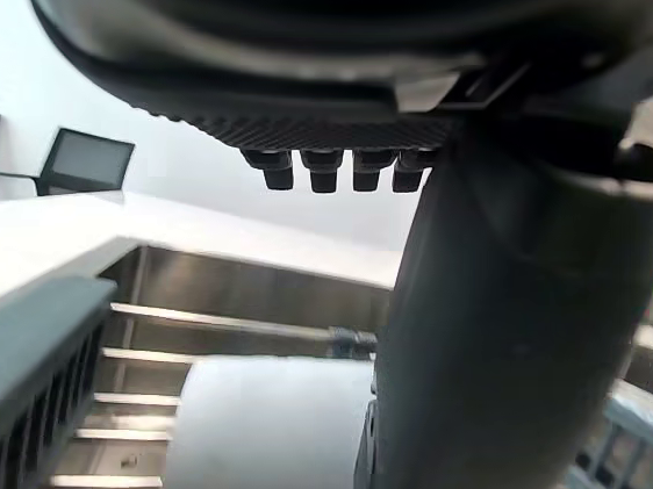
<question>what depth is the spot at pixel [196, 274] at
Round it.</question>
<answer>14 inches</answer>
<question>Can you tell how far the spot at pixel [167, 288] is from the camera? Round it.</question>
<answer>14 inches</answer>
<question>How far is the spot at pixel [222, 409] located from the spot at pixel [167, 288]? Round it.</question>
<answer>10 inches</answer>
<question>Judging from the image, how far is the spot at pixel [235, 477] from the spot at pixel [539, 372]? Round it.</question>
<answer>4 inches</answer>
<question>Please give distance of the spot at pixel [196, 274] from the spot at pixel [421, 239]. Round it.</question>
<answer>14 inches</answer>
